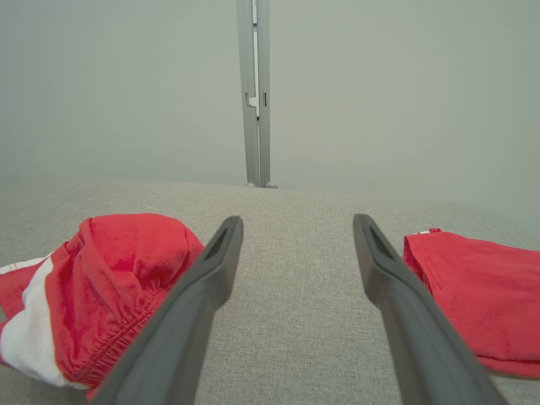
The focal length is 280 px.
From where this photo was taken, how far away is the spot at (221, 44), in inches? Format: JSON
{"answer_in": 28.5}
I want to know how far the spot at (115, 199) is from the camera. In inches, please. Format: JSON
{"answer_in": 18.7}
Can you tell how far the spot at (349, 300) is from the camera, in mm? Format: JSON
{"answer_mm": 273}
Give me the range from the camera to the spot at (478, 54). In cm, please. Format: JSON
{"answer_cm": 62.6}
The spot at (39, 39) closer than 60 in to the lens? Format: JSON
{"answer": true}
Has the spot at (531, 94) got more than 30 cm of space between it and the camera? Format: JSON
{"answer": true}
